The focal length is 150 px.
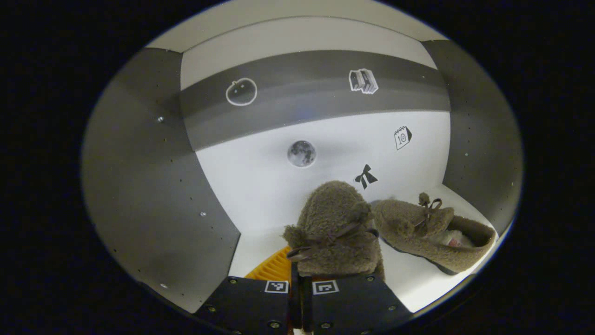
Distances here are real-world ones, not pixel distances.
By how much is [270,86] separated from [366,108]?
138 millimetres

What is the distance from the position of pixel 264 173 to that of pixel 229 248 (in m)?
0.172

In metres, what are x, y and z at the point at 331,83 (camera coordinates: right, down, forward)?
(0.046, -0.132, 0.167)

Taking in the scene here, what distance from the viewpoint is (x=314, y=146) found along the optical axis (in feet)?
0.683

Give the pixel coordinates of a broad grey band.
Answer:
(316, 95)

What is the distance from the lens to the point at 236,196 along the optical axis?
24.0cm

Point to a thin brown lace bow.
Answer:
(335, 232)

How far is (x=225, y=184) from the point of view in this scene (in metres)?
0.229

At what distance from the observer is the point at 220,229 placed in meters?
0.214

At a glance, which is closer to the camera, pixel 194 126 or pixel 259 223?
pixel 194 126

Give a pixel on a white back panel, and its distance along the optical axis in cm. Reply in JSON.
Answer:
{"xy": [279, 182], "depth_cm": 23.1}

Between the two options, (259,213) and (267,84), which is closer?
(267,84)

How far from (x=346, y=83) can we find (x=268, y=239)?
322mm

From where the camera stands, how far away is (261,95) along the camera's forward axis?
0.566ft

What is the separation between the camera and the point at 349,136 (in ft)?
0.662

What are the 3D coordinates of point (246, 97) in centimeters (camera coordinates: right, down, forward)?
(-7.0, -11.1, 17.3)

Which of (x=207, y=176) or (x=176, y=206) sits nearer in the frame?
(x=176, y=206)

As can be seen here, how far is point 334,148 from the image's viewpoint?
0.210 metres

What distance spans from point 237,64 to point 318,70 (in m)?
0.116

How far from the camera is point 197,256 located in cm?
13.0
